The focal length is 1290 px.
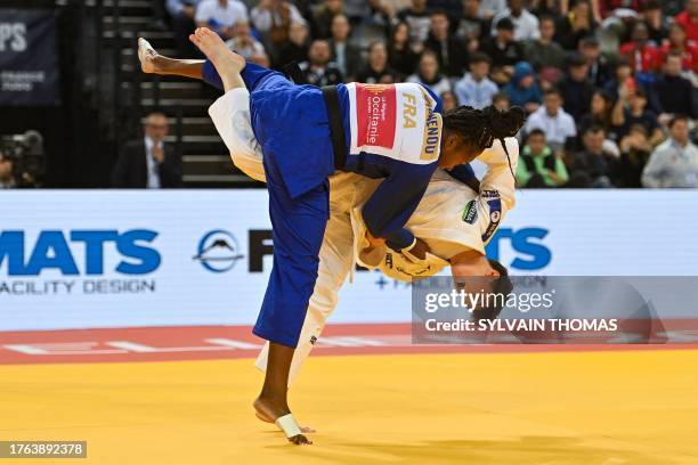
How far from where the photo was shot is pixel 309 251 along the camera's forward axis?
489 centimetres

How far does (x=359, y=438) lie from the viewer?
4.99 m

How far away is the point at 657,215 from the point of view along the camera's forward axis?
32.8 ft

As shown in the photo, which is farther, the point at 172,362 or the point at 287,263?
the point at 172,362

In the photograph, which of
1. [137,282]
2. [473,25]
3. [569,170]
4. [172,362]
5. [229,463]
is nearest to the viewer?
[229,463]

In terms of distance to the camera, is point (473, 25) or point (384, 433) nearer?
point (384, 433)

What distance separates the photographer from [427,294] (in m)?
8.55

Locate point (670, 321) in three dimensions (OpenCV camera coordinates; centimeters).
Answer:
(233, 65, 935)

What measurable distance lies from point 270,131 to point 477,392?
77.7 inches

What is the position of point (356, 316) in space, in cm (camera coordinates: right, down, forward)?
(5, 61, 937)

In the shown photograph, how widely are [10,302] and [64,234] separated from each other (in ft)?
1.95

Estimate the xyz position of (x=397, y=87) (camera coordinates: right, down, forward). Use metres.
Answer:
(0.19, -0.57, 5.05)

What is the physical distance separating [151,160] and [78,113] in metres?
2.19

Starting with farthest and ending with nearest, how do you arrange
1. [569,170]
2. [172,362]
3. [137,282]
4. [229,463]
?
[569,170] → [137,282] → [172,362] → [229,463]

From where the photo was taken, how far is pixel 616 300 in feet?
31.6

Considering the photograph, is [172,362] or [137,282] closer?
[172,362]

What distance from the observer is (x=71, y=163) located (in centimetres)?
1302

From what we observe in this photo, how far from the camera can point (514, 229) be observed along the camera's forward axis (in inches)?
381

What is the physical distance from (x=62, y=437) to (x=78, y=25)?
345 inches

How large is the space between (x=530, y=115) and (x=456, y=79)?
3.54ft

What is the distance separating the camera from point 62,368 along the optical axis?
708 centimetres

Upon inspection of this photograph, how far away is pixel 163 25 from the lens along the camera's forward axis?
1348 centimetres

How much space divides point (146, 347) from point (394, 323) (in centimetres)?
205
